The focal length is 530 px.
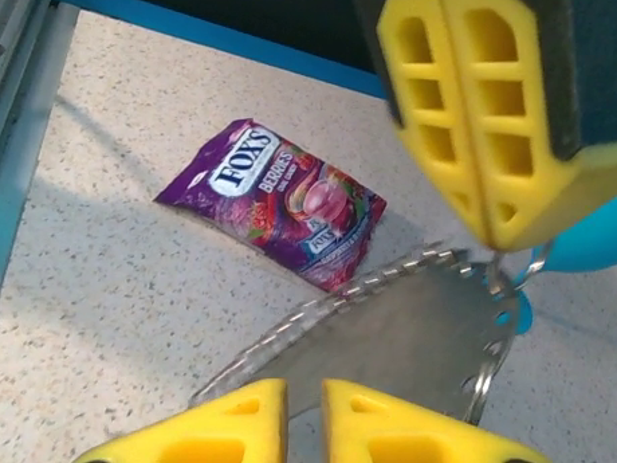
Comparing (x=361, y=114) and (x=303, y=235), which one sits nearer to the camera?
(x=303, y=235)

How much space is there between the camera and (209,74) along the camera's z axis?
532mm

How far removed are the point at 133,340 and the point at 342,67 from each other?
1.612ft

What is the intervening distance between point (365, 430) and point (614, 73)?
2.62 inches

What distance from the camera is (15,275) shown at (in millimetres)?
312

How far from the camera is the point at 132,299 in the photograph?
336 mm

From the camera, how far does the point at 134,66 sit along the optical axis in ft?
1.606

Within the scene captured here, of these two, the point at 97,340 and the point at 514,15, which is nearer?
the point at 514,15

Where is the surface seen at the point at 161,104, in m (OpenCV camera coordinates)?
(-0.134, -0.116, 0.470)

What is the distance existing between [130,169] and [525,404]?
14.32 inches

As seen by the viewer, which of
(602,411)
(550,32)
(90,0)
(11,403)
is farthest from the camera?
(90,0)

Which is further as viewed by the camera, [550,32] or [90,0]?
[90,0]

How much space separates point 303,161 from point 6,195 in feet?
0.748

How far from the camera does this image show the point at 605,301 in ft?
1.892

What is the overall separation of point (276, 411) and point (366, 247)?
375mm

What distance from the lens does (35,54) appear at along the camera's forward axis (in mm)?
464

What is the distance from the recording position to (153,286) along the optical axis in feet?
1.146

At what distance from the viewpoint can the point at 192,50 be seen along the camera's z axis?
0.548 meters

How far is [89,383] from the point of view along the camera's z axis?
0.961 feet

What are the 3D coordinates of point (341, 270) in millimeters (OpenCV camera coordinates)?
(25, 29, 404)

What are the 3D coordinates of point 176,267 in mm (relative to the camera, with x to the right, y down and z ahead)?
(-92, 25, 366)

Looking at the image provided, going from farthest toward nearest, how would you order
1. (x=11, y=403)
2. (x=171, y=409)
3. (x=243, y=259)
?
(x=243, y=259), (x=171, y=409), (x=11, y=403)

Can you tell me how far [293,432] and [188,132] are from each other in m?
0.269
